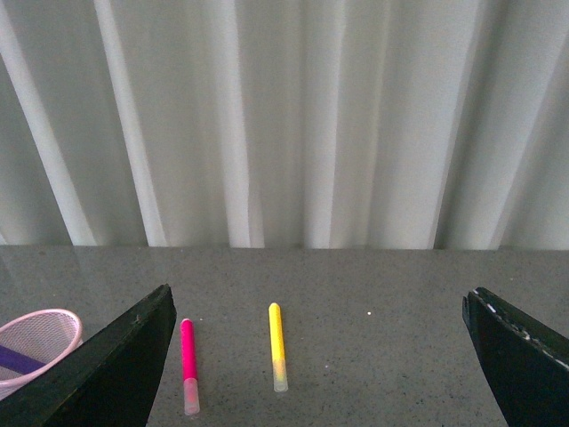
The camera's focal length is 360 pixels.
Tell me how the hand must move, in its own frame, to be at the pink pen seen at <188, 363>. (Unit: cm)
Left: 12.3 cm, then down: 29.1 cm, then forward: 20.1 cm
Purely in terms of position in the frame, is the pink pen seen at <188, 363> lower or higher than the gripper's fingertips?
Lower
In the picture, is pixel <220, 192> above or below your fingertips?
Above
